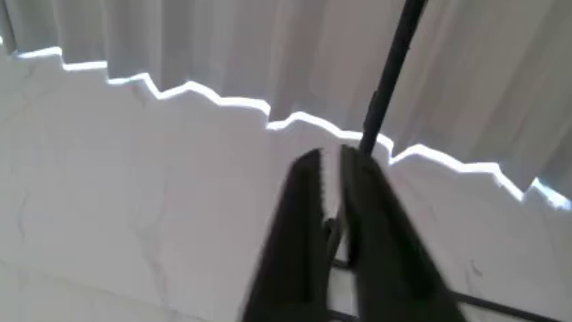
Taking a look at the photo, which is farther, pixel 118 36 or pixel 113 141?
pixel 118 36

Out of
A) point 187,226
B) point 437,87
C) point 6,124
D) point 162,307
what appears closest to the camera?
point 162,307

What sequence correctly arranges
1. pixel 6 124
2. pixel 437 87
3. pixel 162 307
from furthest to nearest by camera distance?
1. pixel 437 87
2. pixel 6 124
3. pixel 162 307

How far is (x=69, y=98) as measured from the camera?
4.572 ft

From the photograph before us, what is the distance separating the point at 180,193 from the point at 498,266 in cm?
86.9

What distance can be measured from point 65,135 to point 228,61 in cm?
56.4

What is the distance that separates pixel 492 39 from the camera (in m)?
1.28

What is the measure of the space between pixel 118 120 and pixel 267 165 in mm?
472

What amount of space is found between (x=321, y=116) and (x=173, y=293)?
2.736ft

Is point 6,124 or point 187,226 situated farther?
point 6,124

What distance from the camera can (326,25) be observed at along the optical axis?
1.38 meters

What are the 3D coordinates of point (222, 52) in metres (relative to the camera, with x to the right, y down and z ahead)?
(-0.211, -0.360, 1.502)

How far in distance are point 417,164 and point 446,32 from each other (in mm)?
422

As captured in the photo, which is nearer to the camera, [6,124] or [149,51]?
[6,124]

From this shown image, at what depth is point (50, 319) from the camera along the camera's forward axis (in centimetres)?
85.7

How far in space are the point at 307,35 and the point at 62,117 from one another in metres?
0.77

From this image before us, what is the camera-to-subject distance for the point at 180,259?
1.01 metres

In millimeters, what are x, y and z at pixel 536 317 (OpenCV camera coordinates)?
(609, 379, 1051)

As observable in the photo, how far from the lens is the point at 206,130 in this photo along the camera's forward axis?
1.41m

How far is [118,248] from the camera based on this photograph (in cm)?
100.8

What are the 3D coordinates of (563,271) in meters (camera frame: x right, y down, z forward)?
(0.765, 0.306, 1.199)

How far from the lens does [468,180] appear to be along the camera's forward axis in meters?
1.45

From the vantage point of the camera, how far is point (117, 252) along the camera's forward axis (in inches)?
39.27
